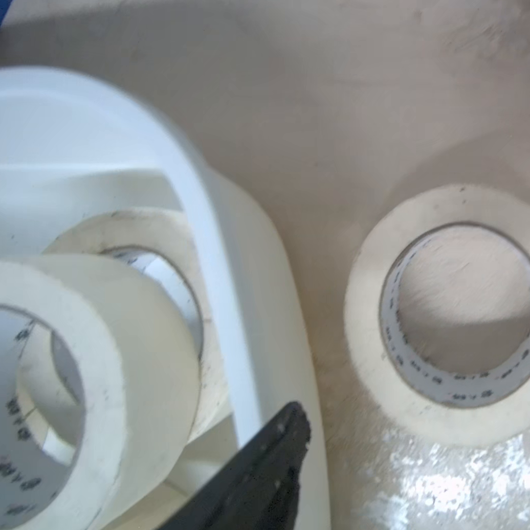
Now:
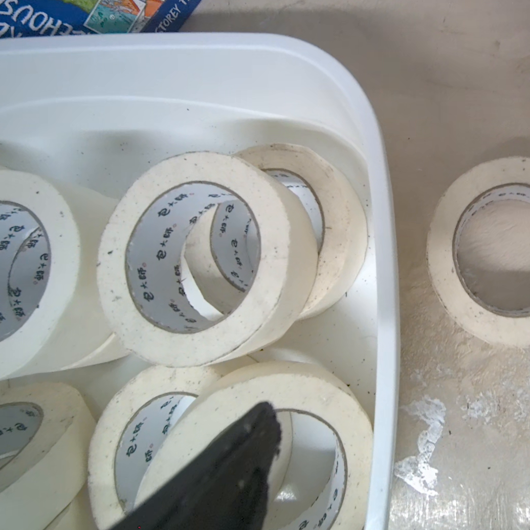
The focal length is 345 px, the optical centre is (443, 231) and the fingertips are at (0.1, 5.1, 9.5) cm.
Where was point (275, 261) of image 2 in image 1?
[107, 412]
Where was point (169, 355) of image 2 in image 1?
out of view
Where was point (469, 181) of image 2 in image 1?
[392, 228]
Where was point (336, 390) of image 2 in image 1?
out of view
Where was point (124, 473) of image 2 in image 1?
out of view
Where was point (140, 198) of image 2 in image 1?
out of view
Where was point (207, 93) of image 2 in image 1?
[6, 153]
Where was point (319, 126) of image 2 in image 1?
[170, 178]
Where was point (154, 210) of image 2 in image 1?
out of view
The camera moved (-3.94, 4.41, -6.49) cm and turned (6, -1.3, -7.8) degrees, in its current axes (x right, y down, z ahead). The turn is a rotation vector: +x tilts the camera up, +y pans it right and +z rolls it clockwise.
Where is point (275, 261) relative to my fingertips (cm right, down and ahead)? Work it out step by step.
In image 1: (107, 412)
Lens distortion: small
Without the rotation = (107, 412) rotated by (-6, 1.3, 7.8) degrees = (80, 406)
Parallax in x = 80 − 275 = -195 px
Pixels from centre = 80 − 443 = -363 px
Depth = (focal length × move right − pixels from centre × move ahead) ÷ parallax = (345 × (-3.94) − (-363) × (-6.49)) ÷ (-195) = (-1359.3 − 2355.87) ÷ (-195) = -3715.17 ÷ (-195) = 19.1 cm
Right of the camera = (x − centre x) × depth ÷ focal length = (275 − 443) × 19.1 ÷ 345 = -9.3 cm
Down from the camera = (y − centre y) × depth ÷ focal length = (261 − 231) × 19.1 ÷ 345 = 1.7 cm
From the fingertips = (right, down, depth) − fingertips = (-9.3, 1.7, 19.1) − (0.1, 5.1, 9.5) = (-9.4, -3.4, 9.6) cm
Would the fingertips close on that exact spot? no
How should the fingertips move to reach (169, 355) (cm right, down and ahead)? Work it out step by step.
In image 1: out of view, so can't triangulate
Depth ≈ 18.8 cm
Right of the camera ≈ -15.0 cm
Down from the camera ≈ 6.3 cm
From the fingertips = (right, down, depth) − fingertips = (-15.0, 6.3, 18.8) − (0.1, 5.1, 9.5) = (-15.1, 1.2, 9.3) cm
Would the fingertips close on that exact spot? no
